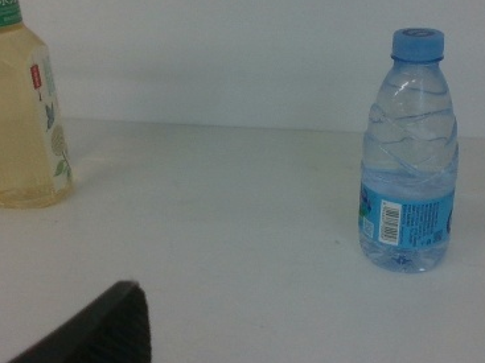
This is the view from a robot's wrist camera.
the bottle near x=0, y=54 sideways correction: Left by 22.5 centimetres
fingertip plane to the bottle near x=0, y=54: 34.4 centimetres
